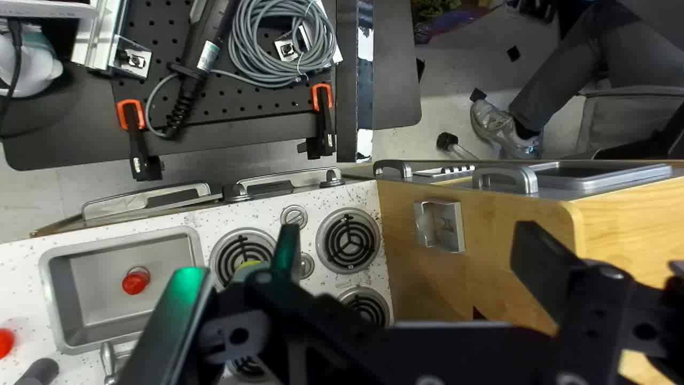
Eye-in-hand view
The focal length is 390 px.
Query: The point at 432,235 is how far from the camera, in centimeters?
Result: Depth: 57.8 cm.
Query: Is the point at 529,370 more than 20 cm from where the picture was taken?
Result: nope
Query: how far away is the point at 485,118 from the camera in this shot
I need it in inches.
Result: It's roughly 56.4 in from the lens.
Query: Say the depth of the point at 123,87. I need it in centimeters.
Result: That's 53.5 cm.
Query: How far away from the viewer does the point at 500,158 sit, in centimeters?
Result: Around 152.0 cm.
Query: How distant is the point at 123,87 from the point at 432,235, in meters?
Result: approx 0.480 m
